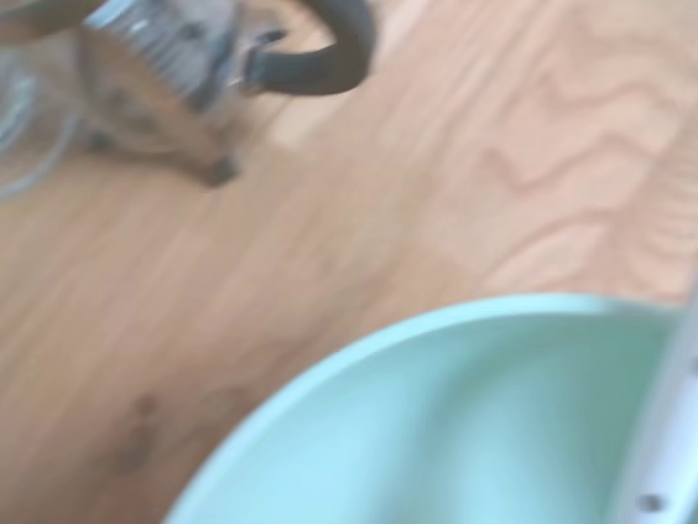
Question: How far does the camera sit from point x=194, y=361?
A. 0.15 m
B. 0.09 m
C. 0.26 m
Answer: C. 0.26 m

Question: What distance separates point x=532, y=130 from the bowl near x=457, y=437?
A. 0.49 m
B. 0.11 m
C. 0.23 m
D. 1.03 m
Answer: B. 0.11 m

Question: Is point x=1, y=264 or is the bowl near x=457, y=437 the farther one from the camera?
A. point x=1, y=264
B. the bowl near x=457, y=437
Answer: A. point x=1, y=264

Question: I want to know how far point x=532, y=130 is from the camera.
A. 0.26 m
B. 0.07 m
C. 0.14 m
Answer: A. 0.26 m

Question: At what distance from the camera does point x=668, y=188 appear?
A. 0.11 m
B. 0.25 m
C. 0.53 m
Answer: B. 0.25 m

